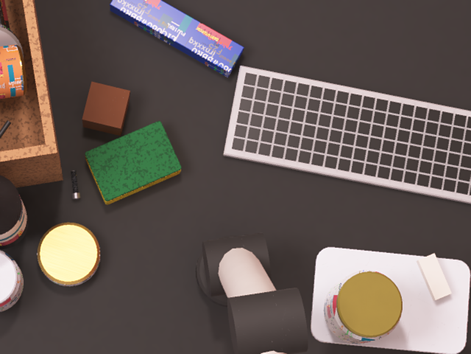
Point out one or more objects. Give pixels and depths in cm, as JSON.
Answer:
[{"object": "jar", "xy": [363, 307], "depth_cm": 176.9}, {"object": "keyboard", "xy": [351, 134], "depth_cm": 212.5}]

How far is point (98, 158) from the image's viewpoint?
207.0 centimetres

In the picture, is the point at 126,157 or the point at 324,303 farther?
the point at 126,157

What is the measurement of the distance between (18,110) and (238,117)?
30.9 centimetres

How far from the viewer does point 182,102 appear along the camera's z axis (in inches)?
83.90

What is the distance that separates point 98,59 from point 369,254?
1.675 feet

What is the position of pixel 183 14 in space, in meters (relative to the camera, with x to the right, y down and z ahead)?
(-0.073, -0.228, 2.116)

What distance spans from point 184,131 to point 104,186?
0.14 m

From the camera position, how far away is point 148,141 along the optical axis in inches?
81.86

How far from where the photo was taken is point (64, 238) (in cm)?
205.3

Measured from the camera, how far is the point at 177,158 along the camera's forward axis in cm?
211.8

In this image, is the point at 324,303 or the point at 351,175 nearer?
the point at 324,303

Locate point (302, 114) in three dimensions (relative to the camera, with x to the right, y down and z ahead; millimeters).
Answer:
(95, -88, 2124)

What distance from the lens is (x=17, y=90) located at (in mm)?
1912

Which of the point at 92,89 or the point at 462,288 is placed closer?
the point at 462,288

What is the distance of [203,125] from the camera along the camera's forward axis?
2.13 metres

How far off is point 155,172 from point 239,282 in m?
0.31

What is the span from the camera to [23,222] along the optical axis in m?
2.00
